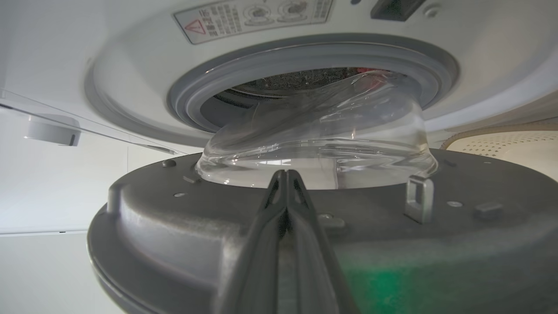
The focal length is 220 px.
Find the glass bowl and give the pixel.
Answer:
[318, 144]

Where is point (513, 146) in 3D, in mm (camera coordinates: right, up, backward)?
(354, 42, -306)

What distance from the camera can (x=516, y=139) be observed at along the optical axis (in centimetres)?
29.0

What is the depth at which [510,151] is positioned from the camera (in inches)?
12.56

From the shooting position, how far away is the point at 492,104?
23.2 centimetres

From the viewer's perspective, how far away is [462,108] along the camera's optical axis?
10.11 inches

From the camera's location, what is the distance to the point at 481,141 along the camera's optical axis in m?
0.331

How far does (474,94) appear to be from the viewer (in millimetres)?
218

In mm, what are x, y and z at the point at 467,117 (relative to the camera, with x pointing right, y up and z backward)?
(250, 76, -275)

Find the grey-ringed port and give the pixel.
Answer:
(191, 92)

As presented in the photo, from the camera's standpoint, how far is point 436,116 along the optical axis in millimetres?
292

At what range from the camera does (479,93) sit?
0.214 metres

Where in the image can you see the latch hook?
[418,198]
